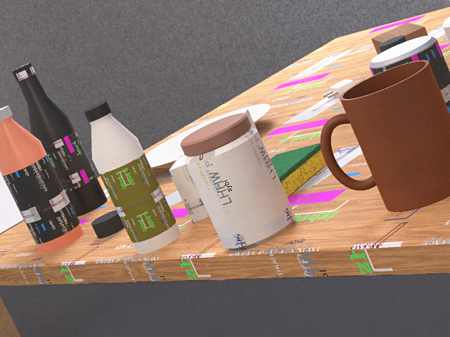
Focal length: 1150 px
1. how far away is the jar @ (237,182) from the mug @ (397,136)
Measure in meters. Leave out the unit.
0.18
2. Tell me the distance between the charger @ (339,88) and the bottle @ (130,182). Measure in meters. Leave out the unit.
0.50
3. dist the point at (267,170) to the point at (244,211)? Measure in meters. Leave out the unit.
0.05
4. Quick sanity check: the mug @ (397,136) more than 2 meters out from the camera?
no
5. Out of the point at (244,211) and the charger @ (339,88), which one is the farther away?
charger @ (339,88)
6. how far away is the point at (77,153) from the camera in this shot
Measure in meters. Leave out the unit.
1.67
